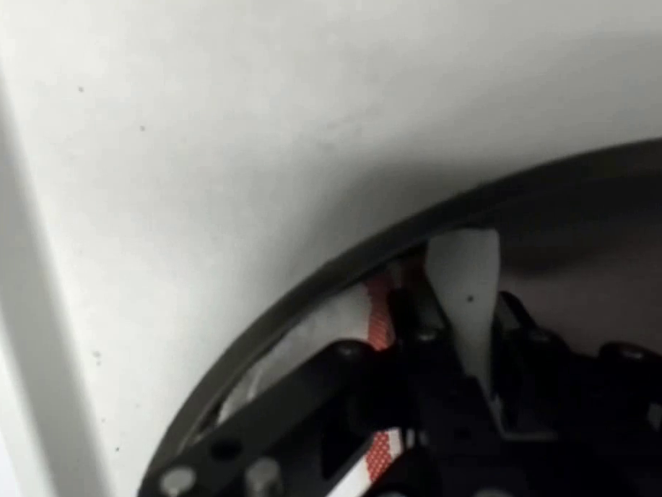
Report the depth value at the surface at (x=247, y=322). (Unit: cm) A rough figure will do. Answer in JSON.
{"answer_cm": 19}

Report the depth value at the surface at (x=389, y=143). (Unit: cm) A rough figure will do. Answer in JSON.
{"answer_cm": 17}

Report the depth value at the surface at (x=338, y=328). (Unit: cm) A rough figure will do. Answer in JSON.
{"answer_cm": 17}

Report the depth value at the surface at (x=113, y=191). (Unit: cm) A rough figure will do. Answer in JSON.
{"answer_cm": 18}

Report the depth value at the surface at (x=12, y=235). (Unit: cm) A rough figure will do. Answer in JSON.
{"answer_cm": 18}

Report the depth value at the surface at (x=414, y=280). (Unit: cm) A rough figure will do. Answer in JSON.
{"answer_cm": 16}

